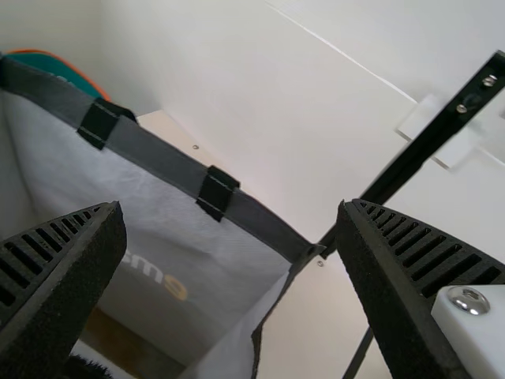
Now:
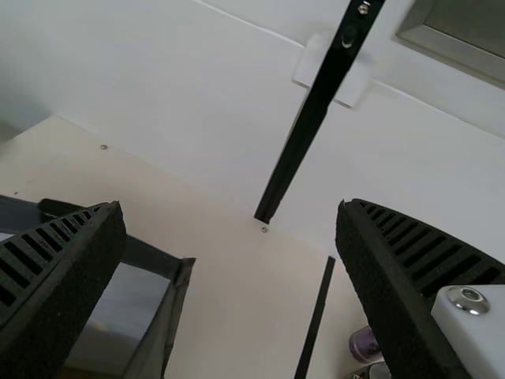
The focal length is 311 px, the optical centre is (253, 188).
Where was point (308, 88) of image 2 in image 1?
[409, 140]
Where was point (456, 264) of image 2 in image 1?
on the gripper
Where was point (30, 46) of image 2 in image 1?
[167, 51]
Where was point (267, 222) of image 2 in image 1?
[324, 257]
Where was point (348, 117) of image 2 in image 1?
[442, 177]
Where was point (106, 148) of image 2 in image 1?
[197, 148]
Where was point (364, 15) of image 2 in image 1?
[488, 87]
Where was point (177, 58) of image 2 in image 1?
[291, 86]
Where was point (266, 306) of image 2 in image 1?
[307, 337]
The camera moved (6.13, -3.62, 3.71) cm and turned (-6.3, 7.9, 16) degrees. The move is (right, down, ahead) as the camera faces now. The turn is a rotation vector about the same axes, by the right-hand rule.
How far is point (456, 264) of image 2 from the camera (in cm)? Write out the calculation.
Same point in image 1: it moves with the camera, so can't triangulate
Estimated depth ≈ 7.4 cm
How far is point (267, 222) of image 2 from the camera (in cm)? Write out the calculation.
Same point in image 1: (324, 257)
Lens distortion: small
Without the rotation = (324, 257) rotated by (6.3, -7.9, -16) degrees = (291, 206)
Parallax in x = 291 - 267 = 24 px
Pixels from centre = 291 - 253 = 38 px
Depth = (focal length × move right - pixels from centre × move ahead) / parallax = (311 × 6.13 - 38 × 3.71) / 24 = (1906.43 - 140.98) / 24 = 1765.45 / 24 = 73.6 cm
